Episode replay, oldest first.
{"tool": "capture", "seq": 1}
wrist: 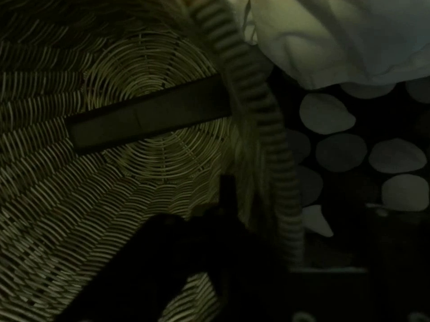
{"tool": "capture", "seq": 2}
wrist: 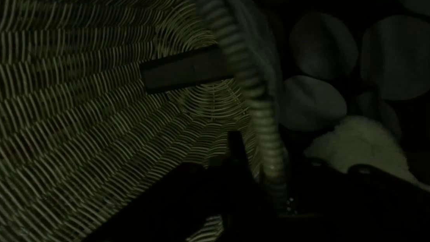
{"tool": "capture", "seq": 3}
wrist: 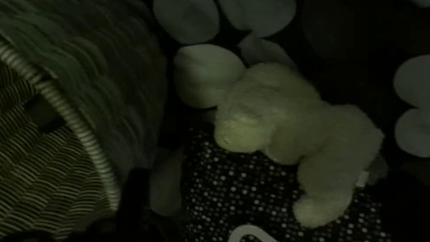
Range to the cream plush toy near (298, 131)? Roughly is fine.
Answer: Approximately 42 centimetres
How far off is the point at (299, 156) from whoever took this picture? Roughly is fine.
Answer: Approximately 44 centimetres
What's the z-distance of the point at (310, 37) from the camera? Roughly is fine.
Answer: Approximately 43 centimetres
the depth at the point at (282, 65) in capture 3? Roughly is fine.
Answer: Approximately 44 centimetres
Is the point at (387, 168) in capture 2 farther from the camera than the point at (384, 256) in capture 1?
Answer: Yep
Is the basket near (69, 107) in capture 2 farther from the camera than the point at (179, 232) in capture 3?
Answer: Nope
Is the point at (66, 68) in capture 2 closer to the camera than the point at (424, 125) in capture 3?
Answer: Yep
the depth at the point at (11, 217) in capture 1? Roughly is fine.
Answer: Approximately 30 centimetres
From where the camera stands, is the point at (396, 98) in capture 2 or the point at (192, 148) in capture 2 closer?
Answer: The point at (396, 98) in capture 2
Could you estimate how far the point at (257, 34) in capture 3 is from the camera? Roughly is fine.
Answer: Approximately 43 centimetres
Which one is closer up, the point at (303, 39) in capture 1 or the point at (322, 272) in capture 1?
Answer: The point at (322, 272) in capture 1
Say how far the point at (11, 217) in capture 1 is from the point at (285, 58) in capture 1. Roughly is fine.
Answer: Approximately 29 centimetres
